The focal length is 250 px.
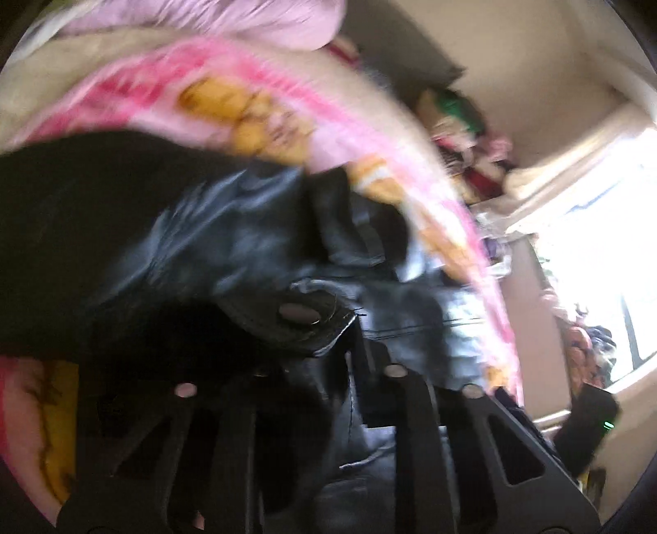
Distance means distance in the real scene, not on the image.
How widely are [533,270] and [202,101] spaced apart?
82.72 inches

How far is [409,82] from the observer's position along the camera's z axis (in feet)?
4.78

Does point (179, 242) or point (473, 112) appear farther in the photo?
point (473, 112)

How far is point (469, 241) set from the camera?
2.270 feet

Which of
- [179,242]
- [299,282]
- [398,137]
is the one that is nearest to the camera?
[179,242]

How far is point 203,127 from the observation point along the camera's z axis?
0.22m

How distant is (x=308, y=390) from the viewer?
8.4cm

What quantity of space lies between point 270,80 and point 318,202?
0.31 metres

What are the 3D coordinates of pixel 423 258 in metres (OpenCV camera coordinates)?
(0.134, -0.006, 0.339)

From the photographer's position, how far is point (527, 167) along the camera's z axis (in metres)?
1.41

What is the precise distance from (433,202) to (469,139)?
47.22 inches

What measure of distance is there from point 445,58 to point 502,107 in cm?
83.8

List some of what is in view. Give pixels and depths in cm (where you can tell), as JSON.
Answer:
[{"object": "jacket", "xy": [246, 247], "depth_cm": 17.2}, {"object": "bright window", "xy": [608, 247]}]

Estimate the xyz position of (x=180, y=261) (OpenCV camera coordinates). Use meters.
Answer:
(-0.086, 0.000, 0.130)

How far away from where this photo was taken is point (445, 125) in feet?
4.39

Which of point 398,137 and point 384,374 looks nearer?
point 384,374

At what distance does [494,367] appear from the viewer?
15.97 inches

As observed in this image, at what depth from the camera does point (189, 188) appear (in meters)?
0.14
